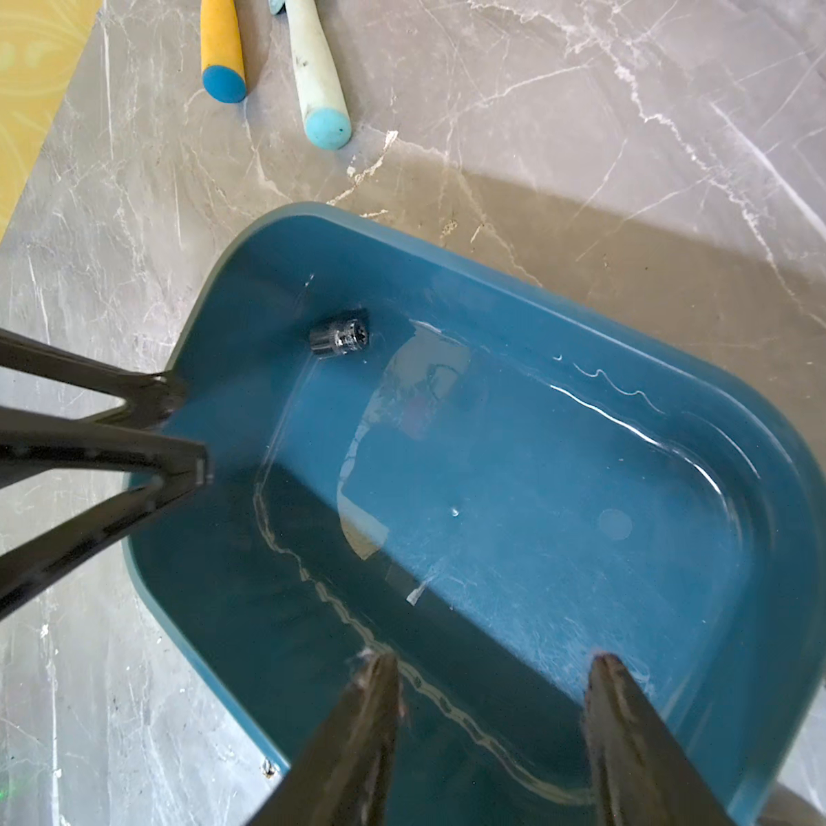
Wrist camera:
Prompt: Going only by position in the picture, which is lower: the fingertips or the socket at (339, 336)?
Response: In the picture, the fingertips appear lower than the socket at (339, 336).

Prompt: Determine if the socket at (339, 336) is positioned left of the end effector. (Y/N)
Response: Y

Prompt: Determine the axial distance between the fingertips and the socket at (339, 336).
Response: Around 15.8 centimeters to go.

